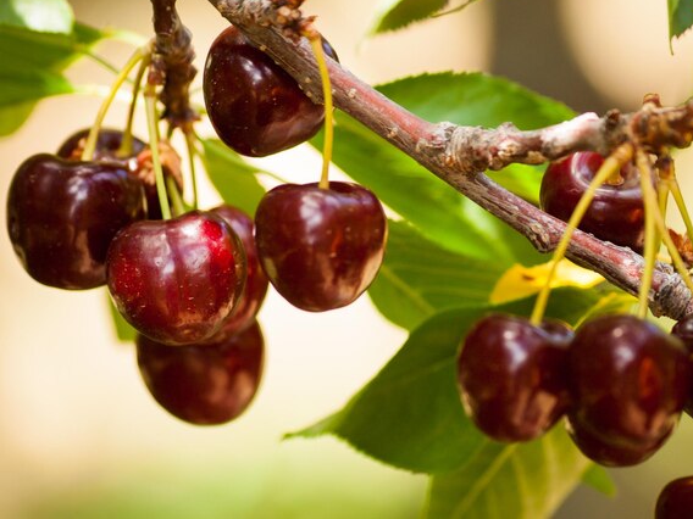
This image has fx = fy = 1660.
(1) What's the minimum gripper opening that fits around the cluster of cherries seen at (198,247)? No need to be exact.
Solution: ~3 in.
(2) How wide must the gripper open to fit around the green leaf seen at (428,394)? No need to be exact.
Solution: ~2 in.
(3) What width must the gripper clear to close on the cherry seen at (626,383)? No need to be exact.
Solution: ~1 in.
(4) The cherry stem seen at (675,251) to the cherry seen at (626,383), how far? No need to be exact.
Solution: ~1 in.
